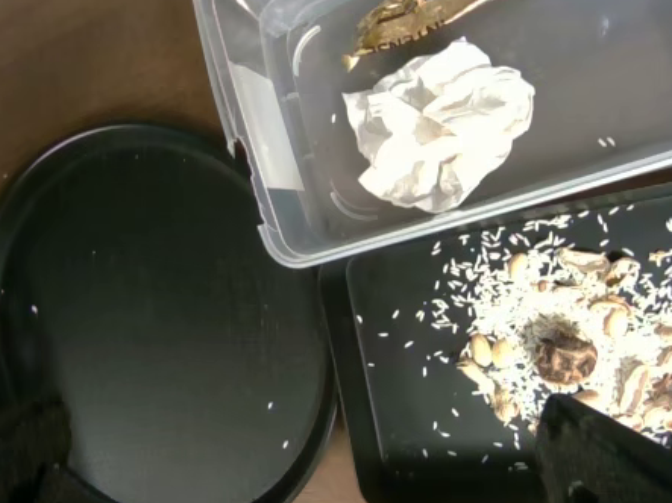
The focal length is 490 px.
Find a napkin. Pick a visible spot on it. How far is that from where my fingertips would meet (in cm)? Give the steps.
Where the fingertips would meet: at (299, 417), depth ≈ 9.5 cm
Napkin: at (442, 123), depth ≈ 29.7 cm
Forward = object depth − fingertip depth = 29.7 − 9.5 = 20.2 cm
Right of the fingertips ≈ 8.6 cm
Down from the fingertips ≈ -10.3 cm
Straight-line distance = √(forward² + right² + down²) = √(20.2² + 8.6² + (-10.3)²) = 24.3 cm
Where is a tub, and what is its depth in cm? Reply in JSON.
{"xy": [261, 134], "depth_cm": 29.7}
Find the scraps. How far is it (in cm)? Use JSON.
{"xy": [578, 346], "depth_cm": 30.8}
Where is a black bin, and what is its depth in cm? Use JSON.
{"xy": [381, 421], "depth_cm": 36.1}
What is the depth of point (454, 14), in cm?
30.7
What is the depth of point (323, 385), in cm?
37.2
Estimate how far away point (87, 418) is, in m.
0.449
